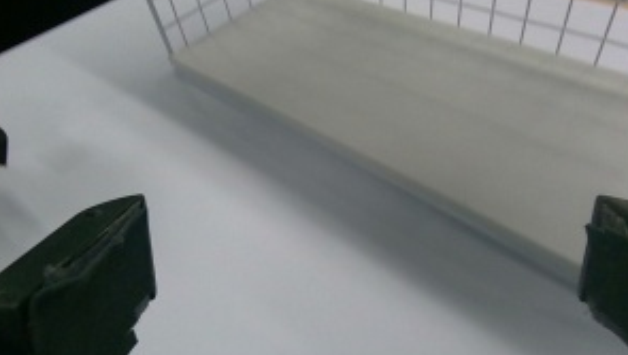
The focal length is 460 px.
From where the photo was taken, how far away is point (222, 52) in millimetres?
382

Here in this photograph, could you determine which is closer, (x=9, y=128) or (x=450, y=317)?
(x=450, y=317)

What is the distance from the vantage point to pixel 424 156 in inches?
10.54

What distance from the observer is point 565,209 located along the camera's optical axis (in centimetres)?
22.9

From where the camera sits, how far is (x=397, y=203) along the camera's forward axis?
267 mm

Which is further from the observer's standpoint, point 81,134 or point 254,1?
point 254,1

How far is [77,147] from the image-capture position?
1.138 ft

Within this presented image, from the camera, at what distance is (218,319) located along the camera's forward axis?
234mm

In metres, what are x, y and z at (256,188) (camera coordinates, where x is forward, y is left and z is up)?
(0.293, 0.036, -0.007)

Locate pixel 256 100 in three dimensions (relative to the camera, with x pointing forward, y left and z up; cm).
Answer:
(32.9, 4.0, 5.4)

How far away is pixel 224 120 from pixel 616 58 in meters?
0.29

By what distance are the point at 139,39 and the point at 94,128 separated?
0.428 feet

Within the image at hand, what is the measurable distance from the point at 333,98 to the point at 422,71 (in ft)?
0.22

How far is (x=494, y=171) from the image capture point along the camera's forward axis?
25.3cm

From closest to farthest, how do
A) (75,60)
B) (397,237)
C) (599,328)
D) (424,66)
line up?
1. (599,328)
2. (397,237)
3. (424,66)
4. (75,60)

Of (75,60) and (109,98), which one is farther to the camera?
(75,60)

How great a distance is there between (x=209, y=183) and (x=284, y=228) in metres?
0.07

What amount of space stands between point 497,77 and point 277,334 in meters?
0.22

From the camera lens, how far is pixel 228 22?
0.42 metres

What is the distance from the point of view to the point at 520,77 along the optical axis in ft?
1.00

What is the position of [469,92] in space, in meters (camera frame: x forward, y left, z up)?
(0.302, -0.102, 0.056)

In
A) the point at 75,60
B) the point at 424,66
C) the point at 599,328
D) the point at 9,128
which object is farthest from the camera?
the point at 75,60

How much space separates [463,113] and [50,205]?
275 mm
